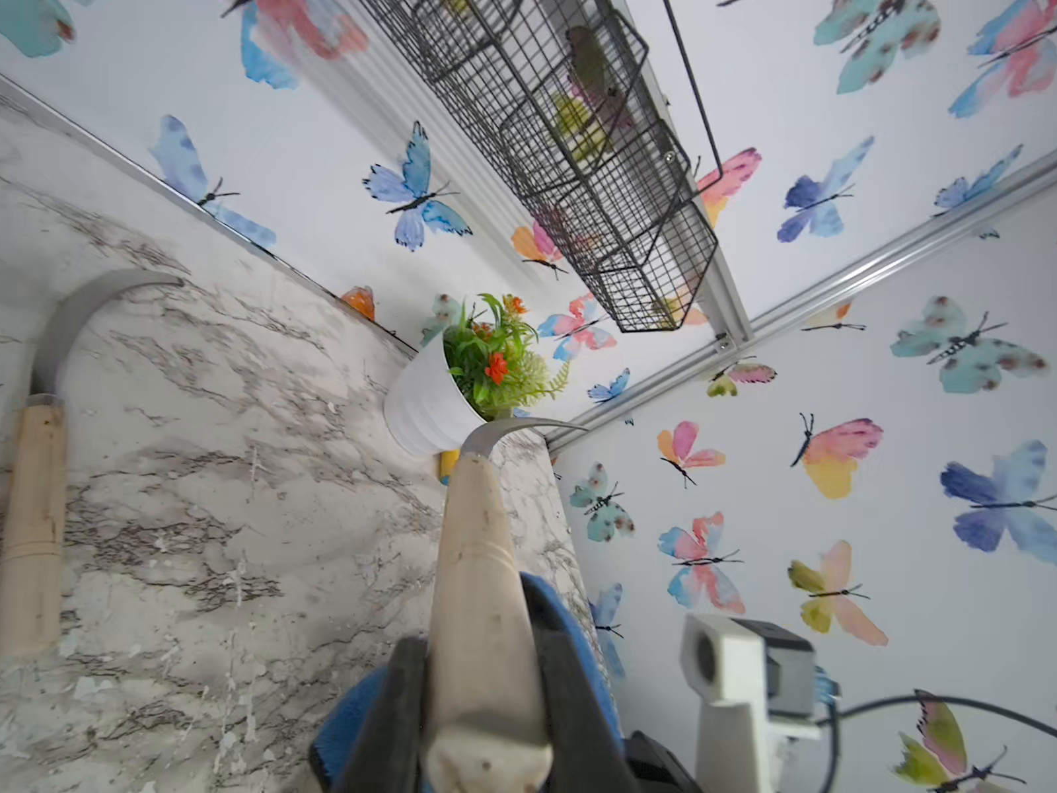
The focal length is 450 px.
Operator: How long is the yellow handle located at (27,596), as best you can tell? (Unit: m)
Robot: Roughly 0.134m.
Operator: I'm trying to figure out if the yellow handle located at (27,596) or the white pot is closer to the camera. Which?
Robot: The yellow handle.
